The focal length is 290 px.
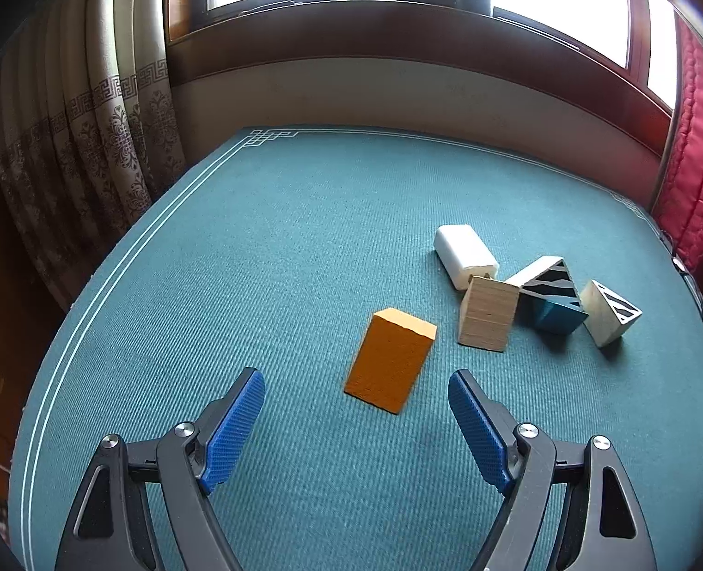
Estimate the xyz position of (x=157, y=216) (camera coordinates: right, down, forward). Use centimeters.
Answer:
(-20.1, -7.3, 23.7)

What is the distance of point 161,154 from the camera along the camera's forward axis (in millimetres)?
466

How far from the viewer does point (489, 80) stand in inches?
12.94

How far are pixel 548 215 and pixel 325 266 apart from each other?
0.246 m

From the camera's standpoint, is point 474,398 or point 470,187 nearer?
point 474,398

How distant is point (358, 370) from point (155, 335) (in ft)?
0.426

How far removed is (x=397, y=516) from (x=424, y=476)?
0.022 m

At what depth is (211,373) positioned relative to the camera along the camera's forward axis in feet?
0.439

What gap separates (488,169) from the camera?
0.308 meters

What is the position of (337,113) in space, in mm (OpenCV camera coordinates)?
(-25, -296, 424)

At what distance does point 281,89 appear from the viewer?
404 mm

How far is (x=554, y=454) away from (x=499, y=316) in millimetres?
96

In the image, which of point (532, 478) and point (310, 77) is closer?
point (532, 478)

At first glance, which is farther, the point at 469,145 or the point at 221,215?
the point at 469,145

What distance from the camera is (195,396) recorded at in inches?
4.89

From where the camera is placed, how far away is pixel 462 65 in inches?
12.76

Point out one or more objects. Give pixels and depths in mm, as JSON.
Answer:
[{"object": "orange block", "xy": [389, 359], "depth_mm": 123}, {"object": "green cloth table", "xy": [261, 258], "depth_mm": 193}]

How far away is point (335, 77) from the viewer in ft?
1.245
